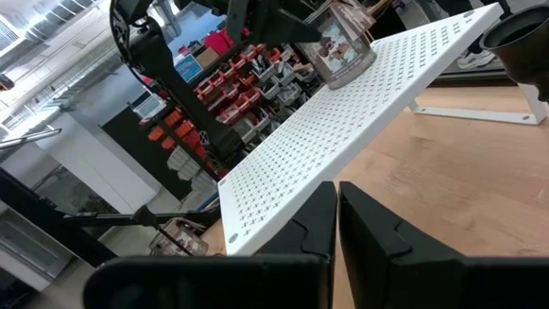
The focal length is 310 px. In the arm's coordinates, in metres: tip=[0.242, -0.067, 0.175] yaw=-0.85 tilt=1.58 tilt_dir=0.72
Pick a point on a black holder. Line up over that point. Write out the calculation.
Black holder: pixel (522, 41)
Where the gripper would land: below the picture
Error right in the picture ≈ 0.100 m
Error up in the picture ≈ 0.050 m
Picture right, in the arm's axes = (cos(yaw), sin(yaw)) = (cos(-0.85), sin(-0.85)) = (0.660, -0.751)
Picture up, in the arm's axes = (-sin(yaw), cos(yaw)) = (0.751, 0.660)
Move = error right · picture right + error up · picture up = 0.100 · (0.660, -0.751) + 0.050 · (0.751, 0.660) = (0.104, -0.042) m
New position = tip + move = (0.242, -0.067) + (0.104, -0.042) = (0.346, -0.109) m
Length of the move = √(0.104² + (-0.042)²) = 0.112 m
Lined up already (within 0.02 m)? 0.112 ≥ 0.02, so no
